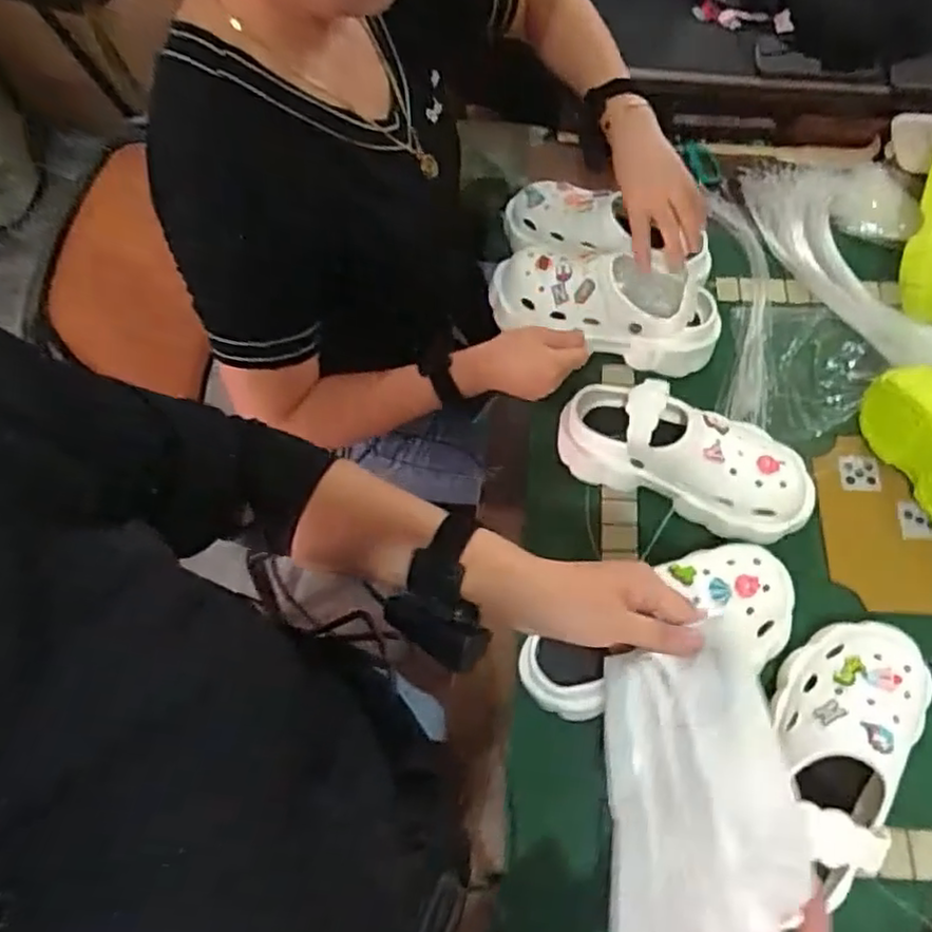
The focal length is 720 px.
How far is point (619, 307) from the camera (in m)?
0.82
